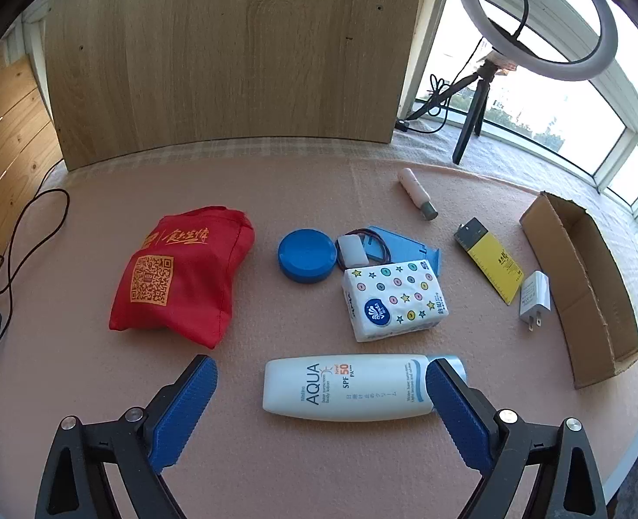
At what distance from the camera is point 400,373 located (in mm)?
161

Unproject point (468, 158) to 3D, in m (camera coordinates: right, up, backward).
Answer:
(0.259, 0.182, -0.396)

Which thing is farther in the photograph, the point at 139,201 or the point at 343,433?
the point at 139,201

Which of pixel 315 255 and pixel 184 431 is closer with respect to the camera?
pixel 184 431

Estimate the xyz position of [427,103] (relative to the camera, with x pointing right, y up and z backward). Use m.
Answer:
(0.192, 0.284, -0.397)

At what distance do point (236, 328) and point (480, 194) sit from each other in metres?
0.360

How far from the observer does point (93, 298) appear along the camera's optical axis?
0.191 metres

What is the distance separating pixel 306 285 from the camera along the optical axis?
22.3 cm

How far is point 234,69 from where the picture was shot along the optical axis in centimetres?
27.0

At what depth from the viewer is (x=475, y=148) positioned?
429 mm

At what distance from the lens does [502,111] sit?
466 millimetres

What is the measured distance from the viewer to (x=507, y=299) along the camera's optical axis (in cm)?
23.5

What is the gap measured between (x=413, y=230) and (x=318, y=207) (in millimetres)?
104

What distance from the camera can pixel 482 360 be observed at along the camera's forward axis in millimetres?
198

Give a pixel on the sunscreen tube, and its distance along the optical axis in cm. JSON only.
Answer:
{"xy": [346, 387], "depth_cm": 15.5}

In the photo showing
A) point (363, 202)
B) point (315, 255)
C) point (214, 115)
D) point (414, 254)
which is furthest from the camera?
point (214, 115)

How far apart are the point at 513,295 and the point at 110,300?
0.409 m

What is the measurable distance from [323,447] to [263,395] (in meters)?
0.057
